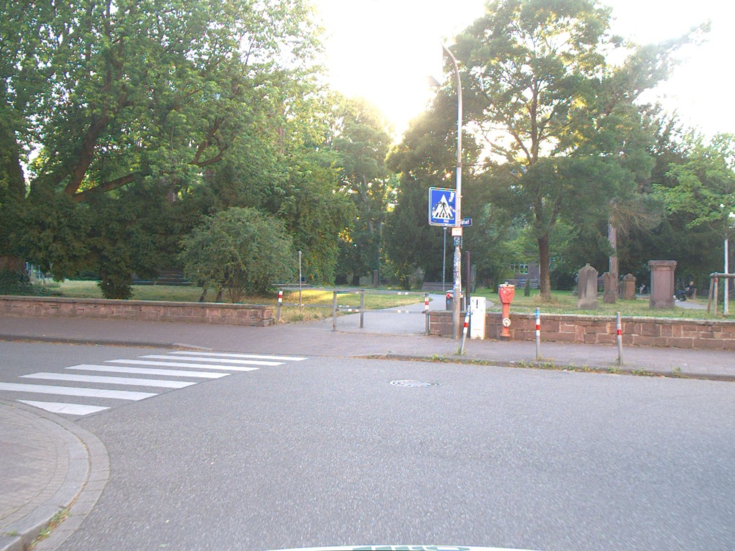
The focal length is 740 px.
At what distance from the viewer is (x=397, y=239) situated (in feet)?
200

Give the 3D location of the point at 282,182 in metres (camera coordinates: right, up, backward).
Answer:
(-3.48, 3.60, -30.28)

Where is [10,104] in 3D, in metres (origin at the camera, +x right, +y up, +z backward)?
(-11.02, 5.02, -22.94)

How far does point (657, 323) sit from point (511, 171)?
20865mm

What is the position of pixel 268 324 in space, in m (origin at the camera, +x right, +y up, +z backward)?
(-2.55, -1.20, -19.07)

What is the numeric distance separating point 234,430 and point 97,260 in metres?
17.9

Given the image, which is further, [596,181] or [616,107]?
[616,107]

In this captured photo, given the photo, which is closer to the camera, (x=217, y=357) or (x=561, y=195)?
(x=217, y=357)

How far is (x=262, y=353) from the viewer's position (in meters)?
14.5

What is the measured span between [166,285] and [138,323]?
1644 cm

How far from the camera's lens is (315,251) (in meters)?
31.6

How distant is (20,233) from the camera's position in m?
22.4

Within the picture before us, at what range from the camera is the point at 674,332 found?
53.0 feet

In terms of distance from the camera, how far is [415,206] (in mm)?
60547

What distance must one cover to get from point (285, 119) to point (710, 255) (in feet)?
128

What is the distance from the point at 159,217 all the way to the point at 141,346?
820cm

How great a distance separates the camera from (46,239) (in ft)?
72.0

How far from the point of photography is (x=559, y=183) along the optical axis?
30.9 meters

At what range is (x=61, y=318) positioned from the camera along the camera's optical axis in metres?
20.8

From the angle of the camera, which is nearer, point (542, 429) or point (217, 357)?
point (542, 429)

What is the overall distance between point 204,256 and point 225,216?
7.98 feet

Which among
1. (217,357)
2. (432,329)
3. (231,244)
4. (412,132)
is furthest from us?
(412,132)

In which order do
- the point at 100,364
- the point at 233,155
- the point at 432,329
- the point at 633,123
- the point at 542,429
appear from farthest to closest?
the point at 633,123 > the point at 233,155 > the point at 432,329 > the point at 100,364 > the point at 542,429
